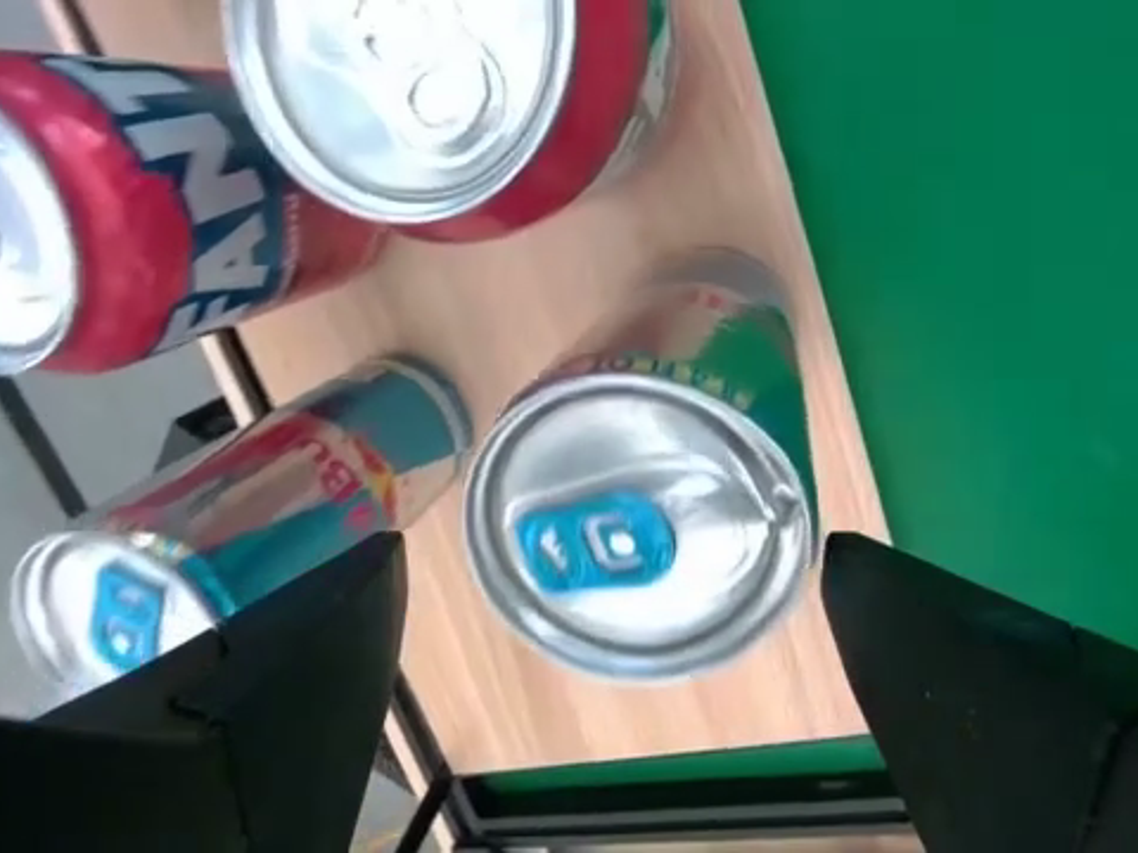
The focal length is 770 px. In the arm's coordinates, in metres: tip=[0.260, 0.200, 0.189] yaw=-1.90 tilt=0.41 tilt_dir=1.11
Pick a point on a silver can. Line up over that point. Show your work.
Silver can: at (641, 520)
Where the gripper would land: (668, 501)
Error right in the picture ≈ -0.004 m
Error up in the picture ≈ -0.004 m
Picture right, in the arm's axes = (cos(yaw), sin(yaw)) = (cos(-1.90), sin(-1.90)) = (-0.323, -0.946)
Picture up, in the arm's axes = (-sin(yaw), cos(yaw)) = (0.946, -0.323)
Move = error right × picture right + error up × picture up = -0.004 × (-0.323, -0.946) + (-0.004) × (0.946, -0.323) = (-0.002, 0.005) m
Target = tip + move = (0.260, 0.200) + (-0.002, 0.005) = (0.258, 0.205) m
Length of the move = √((-0.002)² + 0.005²) = 0.005 m
Already lined up (within 0.02 m)? 0.005 < 0.02, so yes
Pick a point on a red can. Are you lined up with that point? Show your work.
Red can: at (77, 216)
Where the gripper would land: (668, 501)
Error right in the picture ≈ -0.112 m
Error up in the picture ≈ 0.047 m
Picture right, in the arm's axes = (cos(yaw), sin(yaw)) = (cos(-1.90), sin(-1.90)) = (-0.323, -0.946)
Picture up, in the arm's axes = (-sin(yaw), cos(yaw)) = (0.946, -0.323)
Move = error right × picture right + error up × picture up = -0.112 × (-0.323, -0.946) + 0.047 × (0.946, -0.323) = (0.081, 0.091) m
Target = tip + move = (0.260, 0.200) + (0.081, 0.091) = (0.341, 0.291) m
Length of the move = √(0.081² + 0.091²) = 0.122 m
Lined up (within 0.02 m)? 0.122 ≥ 0.02, so no
